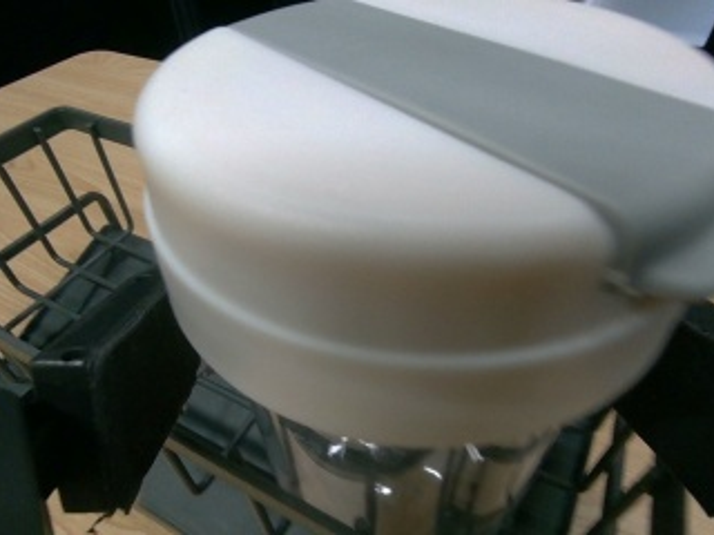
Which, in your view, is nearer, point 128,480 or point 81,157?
point 128,480

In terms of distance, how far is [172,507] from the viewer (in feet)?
0.569

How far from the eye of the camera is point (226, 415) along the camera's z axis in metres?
0.190

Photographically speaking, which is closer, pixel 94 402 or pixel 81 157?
pixel 94 402

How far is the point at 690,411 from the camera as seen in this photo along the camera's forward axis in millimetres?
71

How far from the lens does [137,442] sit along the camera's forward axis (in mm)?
70

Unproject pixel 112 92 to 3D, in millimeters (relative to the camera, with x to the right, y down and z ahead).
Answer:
(-228, -163, 442)

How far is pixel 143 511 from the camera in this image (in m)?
0.175

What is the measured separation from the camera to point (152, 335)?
72 millimetres

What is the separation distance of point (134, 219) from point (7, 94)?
10.61 inches

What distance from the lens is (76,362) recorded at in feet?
0.196

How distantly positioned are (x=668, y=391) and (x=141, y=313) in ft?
0.263

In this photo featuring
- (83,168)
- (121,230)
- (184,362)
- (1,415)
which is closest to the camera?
(1,415)

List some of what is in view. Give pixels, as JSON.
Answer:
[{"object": "lid", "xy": [429, 210]}]

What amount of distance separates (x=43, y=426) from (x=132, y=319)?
0.017m

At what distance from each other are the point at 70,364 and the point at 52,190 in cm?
32.8

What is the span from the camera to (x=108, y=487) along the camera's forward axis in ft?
0.212

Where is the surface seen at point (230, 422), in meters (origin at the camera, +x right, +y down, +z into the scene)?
(-0.050, 0.061, 0.188)
